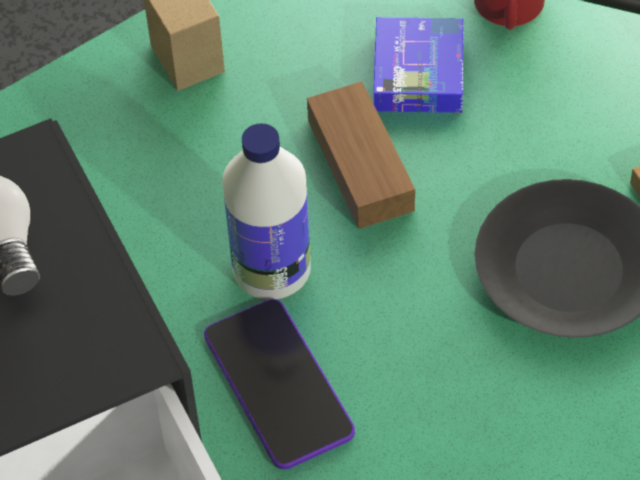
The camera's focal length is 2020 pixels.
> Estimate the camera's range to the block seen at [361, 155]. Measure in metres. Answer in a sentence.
It's about 1.77 m away.
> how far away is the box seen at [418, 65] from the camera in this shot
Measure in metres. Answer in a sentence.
That's 1.83 m.
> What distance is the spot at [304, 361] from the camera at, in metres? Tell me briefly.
Approximately 1.68 m.
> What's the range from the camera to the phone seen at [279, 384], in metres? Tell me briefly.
About 1.67 m from the camera.
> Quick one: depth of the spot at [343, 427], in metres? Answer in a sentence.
The spot at [343, 427] sits about 1.64 m away.
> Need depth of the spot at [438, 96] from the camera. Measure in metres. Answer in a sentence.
The spot at [438, 96] sits about 1.81 m away.
